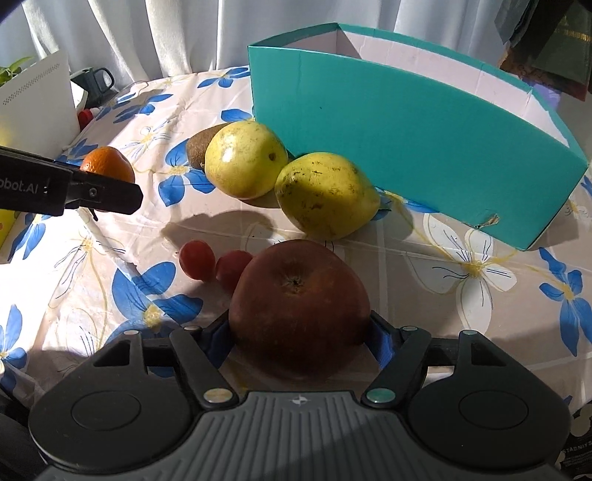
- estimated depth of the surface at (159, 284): 7.1 inches
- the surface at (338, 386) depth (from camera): 5.5 inches
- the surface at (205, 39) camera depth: 15.5 inches
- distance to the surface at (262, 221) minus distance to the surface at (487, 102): 3.3 inches
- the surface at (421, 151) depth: 7.3 inches
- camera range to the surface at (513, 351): 5.7 inches
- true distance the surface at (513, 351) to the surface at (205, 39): 25.0 inches
